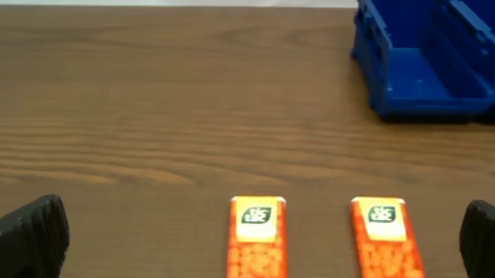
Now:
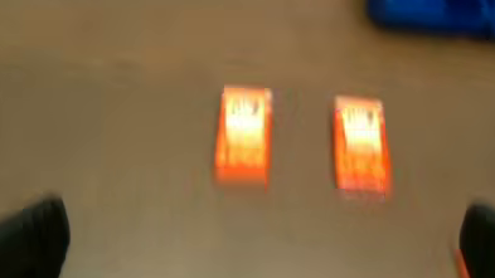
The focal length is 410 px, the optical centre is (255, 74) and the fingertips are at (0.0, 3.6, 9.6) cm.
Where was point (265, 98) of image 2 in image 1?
[276, 203]
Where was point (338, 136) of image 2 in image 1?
[359, 234]
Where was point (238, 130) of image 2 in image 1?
[250, 238]
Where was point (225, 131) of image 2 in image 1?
[236, 240]
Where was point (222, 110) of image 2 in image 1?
[231, 218]
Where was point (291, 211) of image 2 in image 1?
out of view
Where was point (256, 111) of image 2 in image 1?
[268, 215]
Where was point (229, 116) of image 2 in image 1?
[240, 224]
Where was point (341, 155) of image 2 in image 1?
[366, 255]
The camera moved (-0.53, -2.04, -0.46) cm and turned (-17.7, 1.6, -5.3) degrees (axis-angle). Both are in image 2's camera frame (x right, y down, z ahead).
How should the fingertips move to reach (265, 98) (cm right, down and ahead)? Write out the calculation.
Match in image 1: (276, 203)
Lens distortion: small
With the camera's turn undone = (276, 203) rotated by (17.7, -1.6, 5.3) degrees = (258, 73)
Disparity in y = 73 - 98 = -25 px
Pixels from centre = 73 - 74 = -1 px
Depth = (focal length × move down - pixels from centre × move ahead) / disparity = (410 × (-2.04) - (-1) × (-0.46)) / (-25) = (-836.4 - 0.46) / (-25) = -836.86 / (-25) = 33.5 cm
Right of the camera = (x - centre x) × depth / focal length = (265 - 255) × 33.5 / 410 = 0.8 cm
Down from the camera = (y - centre y) × depth / focal length = (98 - 74) × 33.5 / 410 = 2.0 cm
Offset = (right, down, depth) - fingertips = (0.8, 2.0, 33.5) - (0.0, 3.6, 9.6) = (0.8, -1.6, 23.9) cm
Between the fingers? no
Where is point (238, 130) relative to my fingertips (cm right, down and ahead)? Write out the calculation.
Match in image 1: (250, 238)
Lens distortion: small
With the camera's turn undone = (250, 238) rotated by (17.7, -1.6, 5.3) degrees = (231, 102)
Disparity in y = 102 - 130 = -28 px
Pixels from centre = 102 - 74 = 28 px
Depth = (focal length × move down - pixels from centre × move ahead) / disparity = (410 × (-2.04) - 28 × (-0.46)) / (-28) = (-836.4 - (-12.88)) / (-28) = -823.52 / (-28) = 29.4 cm
Right of the camera = (x - centre x) × depth / focal length = (238 - 255) × 29.4 / 410 = -1.2 cm
Down from the camera = (y - centre y) × depth / focal length = (130 - 74) × 29.4 / 410 = 4.0 cm
Offset = (right, down, depth) - fingertips = (-1.2, 4.0, 29.4) - (0.0, 3.6, 9.6) = (-1.2, 0.4, 19.8) cm
Between the fingers? no
